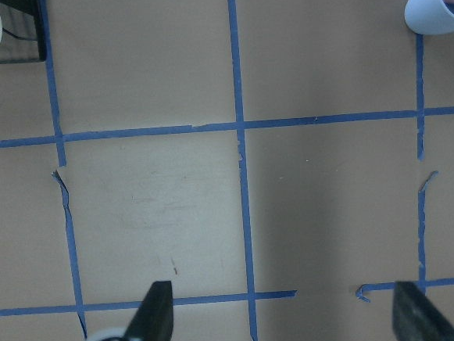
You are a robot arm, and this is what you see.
Relative to the end effector, the cup near <427, 16> falls on the right.
Ignoring sideways offset, the cup near <427, 16> is ahead of the fingertips along the gripper's axis by two hundred sixty-seven millimetres.
